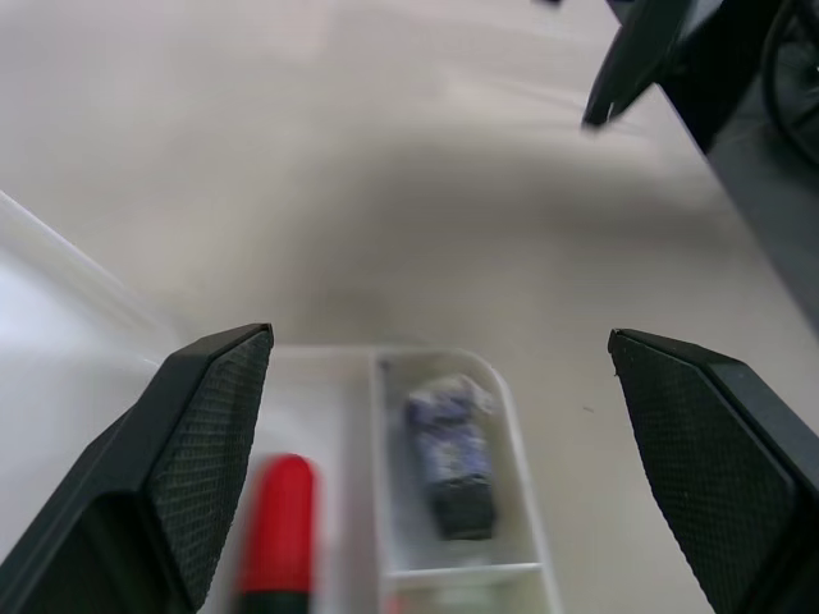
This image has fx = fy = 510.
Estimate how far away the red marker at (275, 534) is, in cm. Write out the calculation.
Physical size ≈ 1.6 cm
Endpoints: (249, 533), (312, 536)
Size in the image = √((312 - 249)² + (536 - 533)²) = 63 px
Depth = focal length × physical size / size in the image = 510 × 1.6 / 63 = 13.0 cm
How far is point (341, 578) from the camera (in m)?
0.136
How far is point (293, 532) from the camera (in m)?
0.131
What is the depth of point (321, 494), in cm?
14.7
